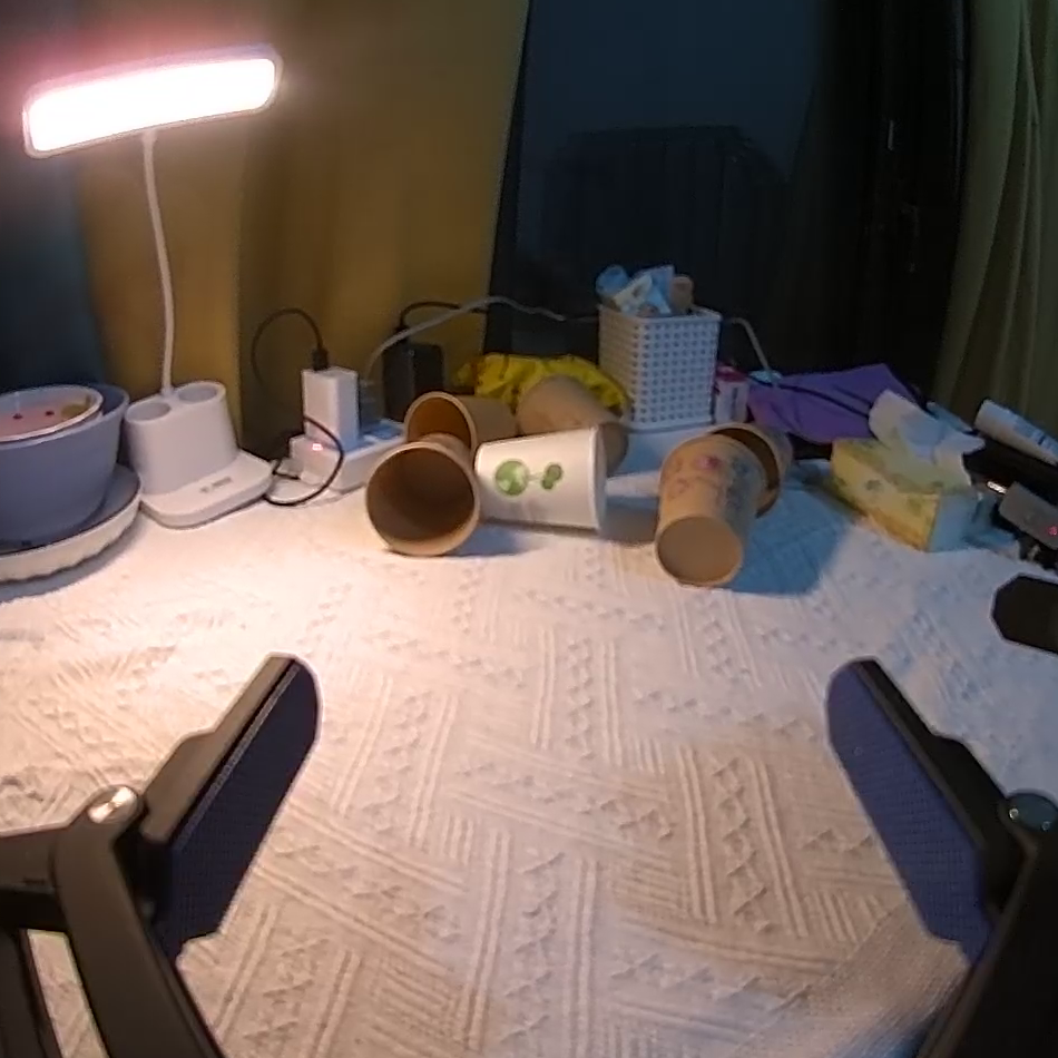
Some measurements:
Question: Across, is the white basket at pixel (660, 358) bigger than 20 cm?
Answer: No

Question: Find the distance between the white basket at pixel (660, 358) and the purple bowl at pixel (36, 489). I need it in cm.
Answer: 54.3 cm

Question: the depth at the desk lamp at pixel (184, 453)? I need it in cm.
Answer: 45.7 cm

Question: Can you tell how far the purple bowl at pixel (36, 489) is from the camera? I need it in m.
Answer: 0.335 m

